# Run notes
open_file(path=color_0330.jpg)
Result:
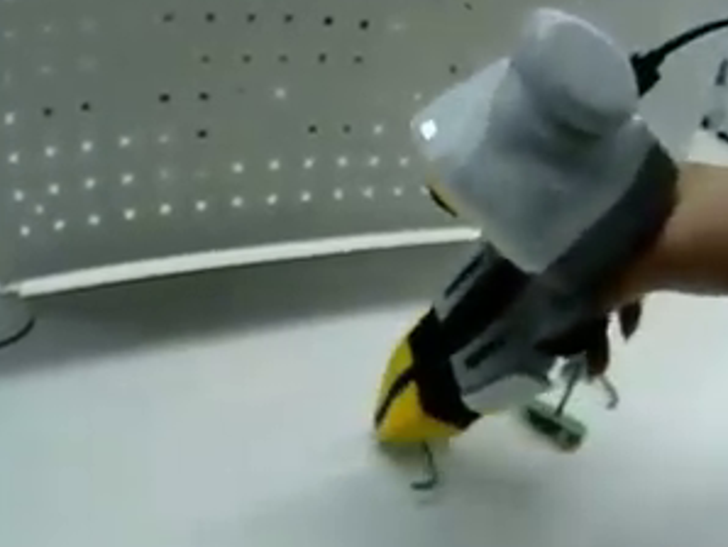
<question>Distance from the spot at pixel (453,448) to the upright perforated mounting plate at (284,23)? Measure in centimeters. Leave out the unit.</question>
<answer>27.5</answer>
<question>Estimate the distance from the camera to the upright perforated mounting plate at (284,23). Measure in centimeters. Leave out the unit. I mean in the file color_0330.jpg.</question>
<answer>30.5</answer>
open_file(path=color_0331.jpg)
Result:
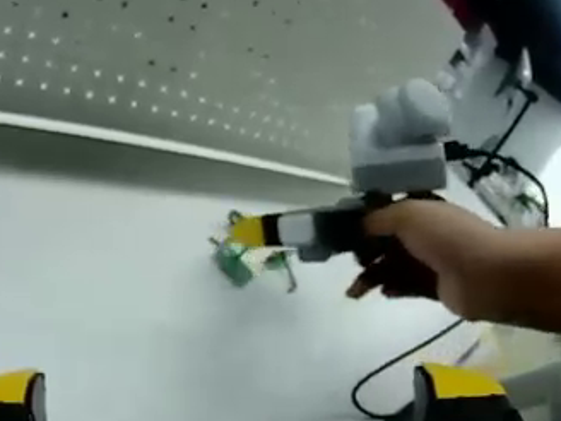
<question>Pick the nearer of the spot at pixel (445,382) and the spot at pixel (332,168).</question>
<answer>spot at pixel (445,382)</answer>
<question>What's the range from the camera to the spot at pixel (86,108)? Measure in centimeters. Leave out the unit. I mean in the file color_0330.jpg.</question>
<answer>28.1</answer>
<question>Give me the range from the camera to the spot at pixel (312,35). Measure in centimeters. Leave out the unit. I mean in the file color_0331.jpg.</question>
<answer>41.0</answer>
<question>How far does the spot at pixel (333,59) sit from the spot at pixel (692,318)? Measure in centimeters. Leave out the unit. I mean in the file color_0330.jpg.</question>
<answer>37.9</answer>
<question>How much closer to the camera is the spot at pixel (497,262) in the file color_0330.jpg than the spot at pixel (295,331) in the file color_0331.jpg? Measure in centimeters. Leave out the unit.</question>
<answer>10.0</answer>
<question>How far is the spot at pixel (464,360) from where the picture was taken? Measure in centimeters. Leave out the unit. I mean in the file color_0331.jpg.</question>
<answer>44.7</answer>
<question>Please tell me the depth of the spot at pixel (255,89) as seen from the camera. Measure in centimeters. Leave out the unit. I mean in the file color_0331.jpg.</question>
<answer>43.2</answer>
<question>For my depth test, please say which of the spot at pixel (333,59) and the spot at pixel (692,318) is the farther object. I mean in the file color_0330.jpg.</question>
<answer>spot at pixel (692,318)</answer>
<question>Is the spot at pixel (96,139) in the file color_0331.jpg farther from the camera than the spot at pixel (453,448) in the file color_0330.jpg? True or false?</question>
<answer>True</answer>
